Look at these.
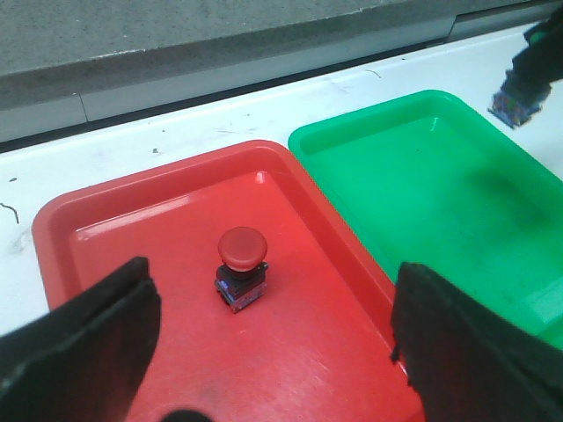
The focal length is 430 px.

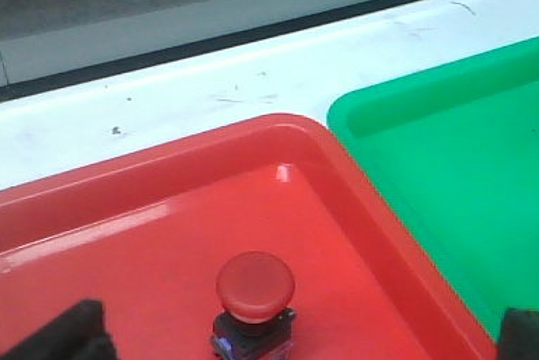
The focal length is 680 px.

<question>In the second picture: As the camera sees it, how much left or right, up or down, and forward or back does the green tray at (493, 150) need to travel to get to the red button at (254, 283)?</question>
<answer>left by 0.165 m, down by 0.077 m, back by 0.193 m</answer>
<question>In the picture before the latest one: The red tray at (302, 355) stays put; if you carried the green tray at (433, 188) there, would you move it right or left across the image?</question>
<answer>left</answer>
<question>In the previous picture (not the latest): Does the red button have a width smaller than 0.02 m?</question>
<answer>no</answer>
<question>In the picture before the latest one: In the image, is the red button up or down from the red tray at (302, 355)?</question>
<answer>up</answer>
